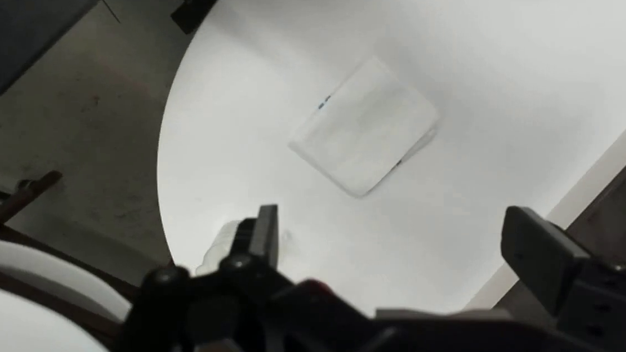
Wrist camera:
- How much further from the camera does point column 361, row 273 appear to be than point column 211, row 278?
- Point column 361, row 273 is farther by 58.1 cm.
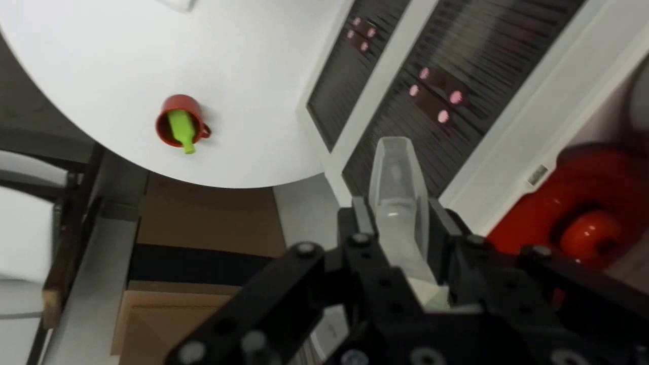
- How much further from the camera does point column 112, row 300 appear to be than point column 78, row 191?
- Point column 112, row 300 is farther by 20.6 cm.
